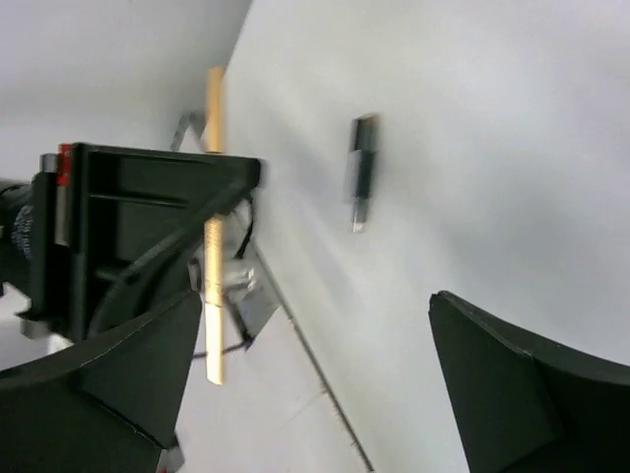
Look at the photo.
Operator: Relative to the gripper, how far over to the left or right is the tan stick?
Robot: left by 53 mm
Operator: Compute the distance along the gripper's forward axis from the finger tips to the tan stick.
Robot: 54 mm
